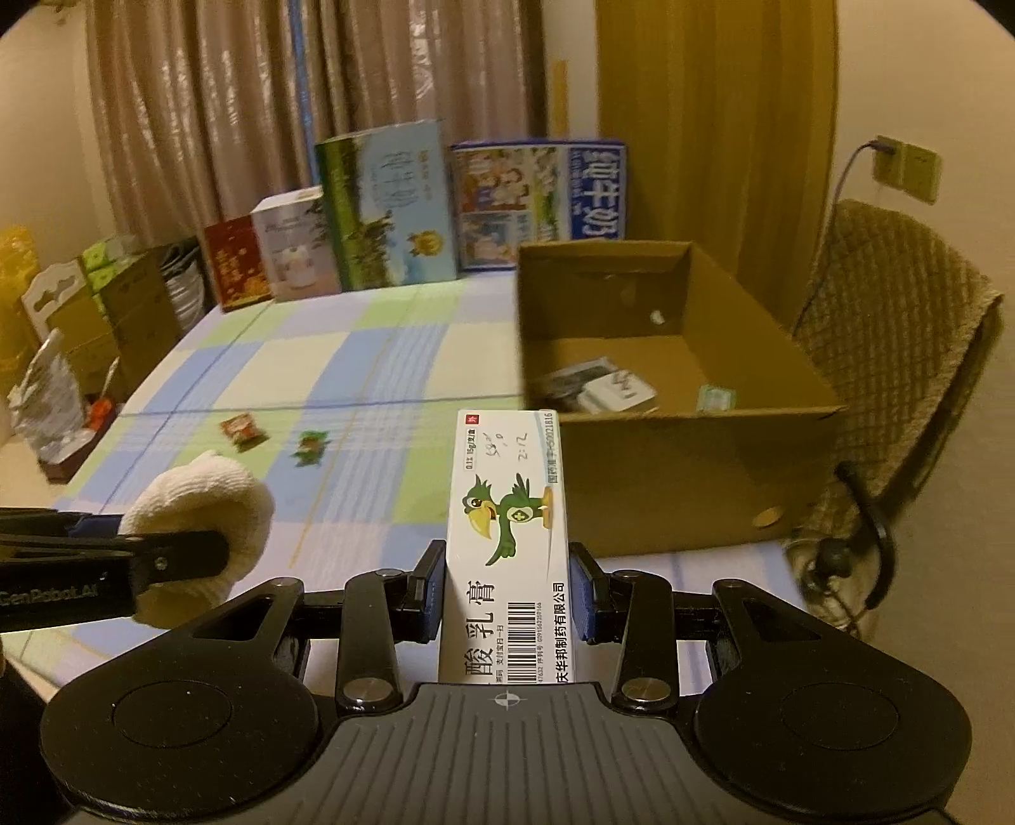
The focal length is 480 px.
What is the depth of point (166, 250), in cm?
131.3
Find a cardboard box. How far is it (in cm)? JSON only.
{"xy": [674, 476], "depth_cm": 28.5}
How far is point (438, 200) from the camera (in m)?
0.672
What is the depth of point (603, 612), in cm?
9.4
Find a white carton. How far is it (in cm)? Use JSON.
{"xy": [505, 631], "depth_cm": 11.9}
